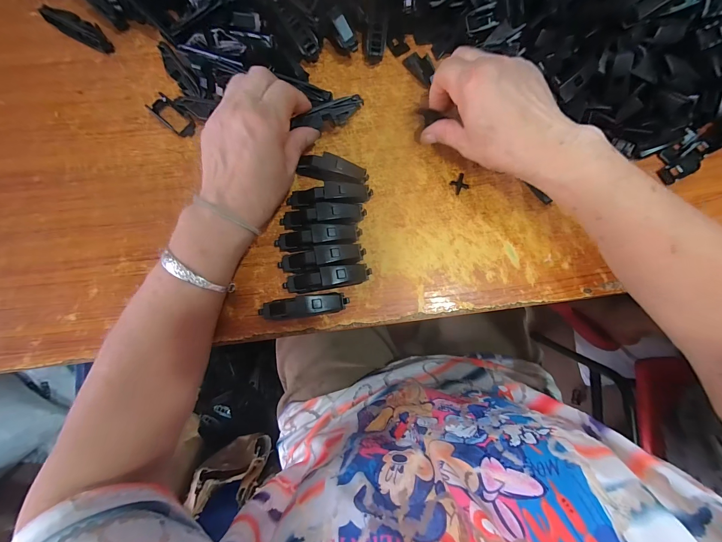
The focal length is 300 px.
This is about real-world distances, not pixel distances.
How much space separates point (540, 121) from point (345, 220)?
0.568 ft

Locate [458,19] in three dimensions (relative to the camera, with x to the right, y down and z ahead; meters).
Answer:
(0.104, -0.269, 0.326)

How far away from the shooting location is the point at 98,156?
0.310m

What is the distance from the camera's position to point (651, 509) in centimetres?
15.2

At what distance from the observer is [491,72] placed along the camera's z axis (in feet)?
0.751

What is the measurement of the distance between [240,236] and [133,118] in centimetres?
20.7

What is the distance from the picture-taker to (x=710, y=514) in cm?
15.0

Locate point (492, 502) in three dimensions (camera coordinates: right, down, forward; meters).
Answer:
(0.080, 0.141, 0.185)

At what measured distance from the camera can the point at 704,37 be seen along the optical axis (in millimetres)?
283

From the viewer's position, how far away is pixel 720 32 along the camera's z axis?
0.283m

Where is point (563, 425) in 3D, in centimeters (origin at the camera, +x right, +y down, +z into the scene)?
(15.3, 11.7, 23.0)

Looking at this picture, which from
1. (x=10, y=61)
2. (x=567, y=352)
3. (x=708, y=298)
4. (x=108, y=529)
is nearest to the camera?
(x=108, y=529)

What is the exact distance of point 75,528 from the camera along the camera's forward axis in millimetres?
175

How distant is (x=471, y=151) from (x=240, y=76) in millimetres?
205

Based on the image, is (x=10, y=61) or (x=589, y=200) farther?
(x=10, y=61)

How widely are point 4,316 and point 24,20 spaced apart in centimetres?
32.1

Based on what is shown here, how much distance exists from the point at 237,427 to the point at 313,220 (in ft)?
2.276

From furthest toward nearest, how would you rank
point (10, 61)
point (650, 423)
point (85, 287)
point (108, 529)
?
point (650, 423), point (10, 61), point (85, 287), point (108, 529)

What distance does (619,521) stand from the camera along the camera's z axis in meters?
0.156

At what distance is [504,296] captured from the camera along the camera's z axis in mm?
298

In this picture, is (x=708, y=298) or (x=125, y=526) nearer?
(x=125, y=526)

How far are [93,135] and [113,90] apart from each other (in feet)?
0.183
